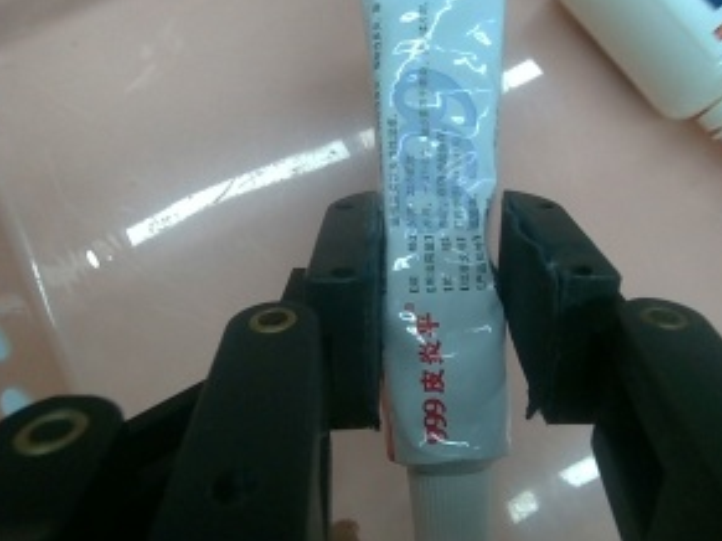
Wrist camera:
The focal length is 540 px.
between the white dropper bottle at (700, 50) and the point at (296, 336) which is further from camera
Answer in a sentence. The white dropper bottle at (700, 50) is deeper.
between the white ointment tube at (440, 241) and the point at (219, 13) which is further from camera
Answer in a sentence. The point at (219, 13) is deeper.
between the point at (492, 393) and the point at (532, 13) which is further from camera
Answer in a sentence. The point at (532, 13) is deeper.
